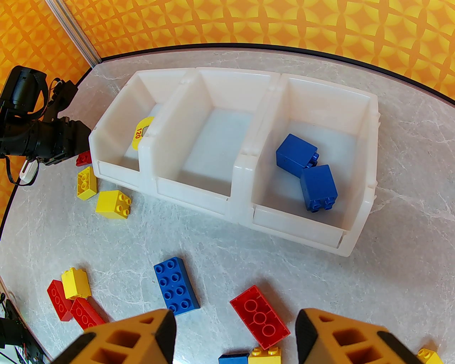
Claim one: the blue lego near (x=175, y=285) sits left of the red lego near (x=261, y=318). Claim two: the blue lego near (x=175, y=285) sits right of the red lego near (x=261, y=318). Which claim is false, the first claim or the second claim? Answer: the second claim
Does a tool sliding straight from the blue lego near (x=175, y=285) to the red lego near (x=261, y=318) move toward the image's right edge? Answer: yes
